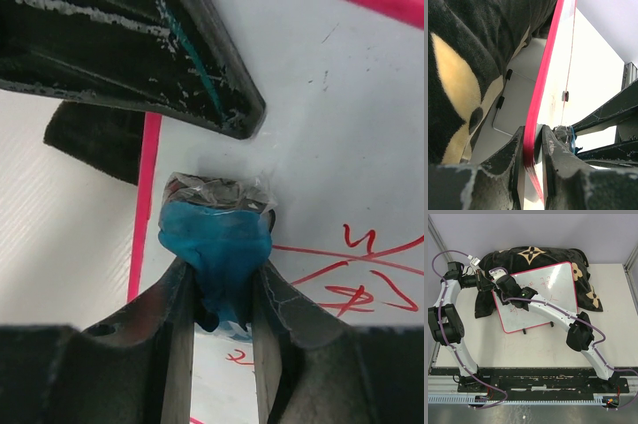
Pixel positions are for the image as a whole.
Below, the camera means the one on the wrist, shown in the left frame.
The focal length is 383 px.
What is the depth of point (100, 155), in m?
0.319
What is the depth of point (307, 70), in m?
0.102
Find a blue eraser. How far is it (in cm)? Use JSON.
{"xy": [216, 238], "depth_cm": 11.4}
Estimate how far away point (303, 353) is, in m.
0.046
